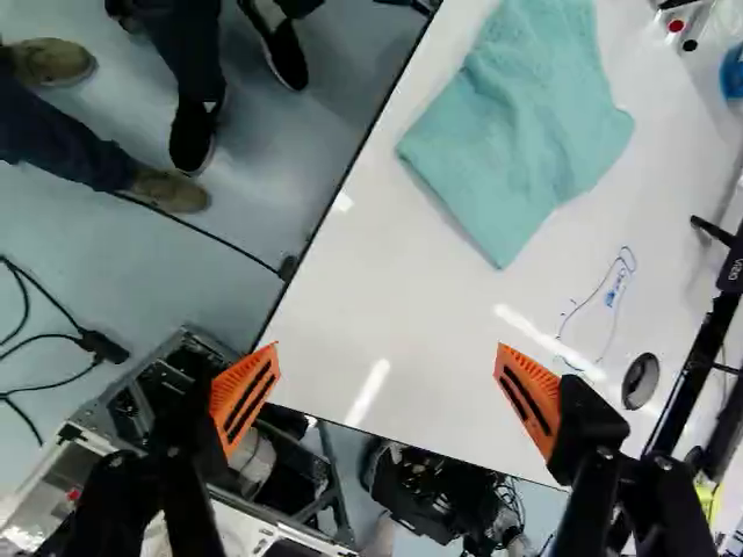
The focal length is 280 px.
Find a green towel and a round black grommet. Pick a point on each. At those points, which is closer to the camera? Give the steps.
Green towel: pixel (523, 122), depth ≈ 23.6 cm
Round black grommet: pixel (640, 380), depth ≈ 39.1 cm
Depths: 23.6 < 39.1
Closer to the camera: green towel
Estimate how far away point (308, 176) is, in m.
0.927
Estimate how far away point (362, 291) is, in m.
0.237
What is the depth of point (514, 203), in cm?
26.0
